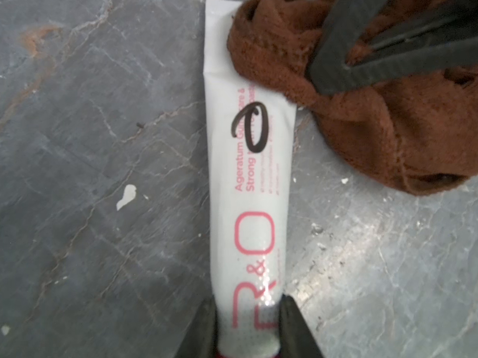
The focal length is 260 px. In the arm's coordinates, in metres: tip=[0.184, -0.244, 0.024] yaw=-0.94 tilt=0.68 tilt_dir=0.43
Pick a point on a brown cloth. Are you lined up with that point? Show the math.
Brown cloth: at (421, 130)
Spot straight below the gripper: (246, 307)
Gap right in the picture ≈ 0.076 m
Gap up in the picture ≈ 0.065 m
Picture right, in the arm's axes = (cos(yaw), sin(yaw)) = (cos(-0.94), sin(-0.94)) = (0.590, -0.808)
Picture up, in the arm's axes = (-sin(yaw), cos(yaw)) = (0.808, 0.590)
Move = gap right · picture right + gap up · picture up = 0.076 · (0.590, -0.808) + 0.065 · (0.808, 0.590) = (0.097, -0.023) m
Goal = tip + move = (0.184, -0.244) + (0.097, -0.023) = (0.281, -0.267) m
Distance to move = √(0.097² + (-0.023)²) = 0.100 m
Lined up (within 0.02 m)? 0.100 ≥ 0.02, so no
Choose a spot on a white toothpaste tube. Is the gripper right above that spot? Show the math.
White toothpaste tube: at (250, 115)
Spot straight below the gripper: (246, 307)
Gap right in the picture ≈ 0.001 m
Gap up in the picture ≈ 0.069 m
Picture right, in the arm's axes = (cos(yaw), sin(yaw)) = (cos(-0.94), sin(-0.94)) = (0.590, -0.808)
Picture up, in the arm's axes = (-sin(yaw), cos(yaw)) = (0.808, 0.590)
Move = gap right · picture right + gap up · picture up = 0.001 · (0.590, -0.808) + 0.069 · (0.808, 0.590) = (0.056, 0.040) m
Goal = tip + move = (0.184, -0.244) + (0.056, 0.040) = (0.240, -0.204) m
Distance to move = √(0.056² + 0.040²) = 0.069 m
Lined up (within 0.02 m)? 0.069 ≥ 0.02, so no
